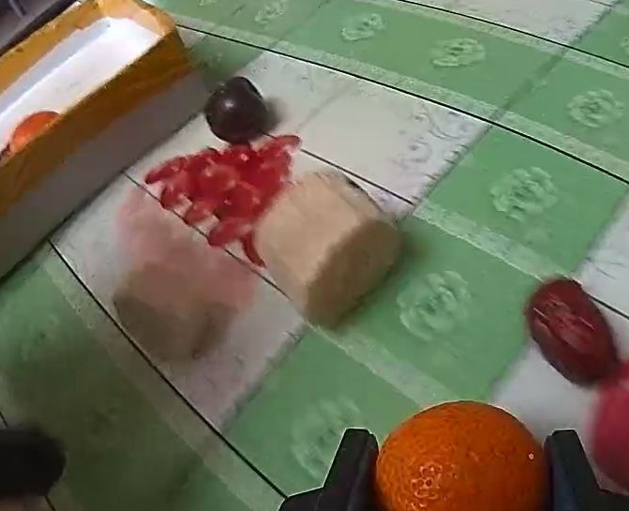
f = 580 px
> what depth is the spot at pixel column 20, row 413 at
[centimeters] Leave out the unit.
19.4
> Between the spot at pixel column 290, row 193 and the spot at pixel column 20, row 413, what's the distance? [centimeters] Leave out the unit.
13.5
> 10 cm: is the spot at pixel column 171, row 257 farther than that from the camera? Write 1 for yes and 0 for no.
1
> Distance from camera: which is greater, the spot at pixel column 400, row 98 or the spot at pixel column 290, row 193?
spot at pixel column 400, row 98
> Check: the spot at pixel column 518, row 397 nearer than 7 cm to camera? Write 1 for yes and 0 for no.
0
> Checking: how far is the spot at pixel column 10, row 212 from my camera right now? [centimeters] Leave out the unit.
22.7
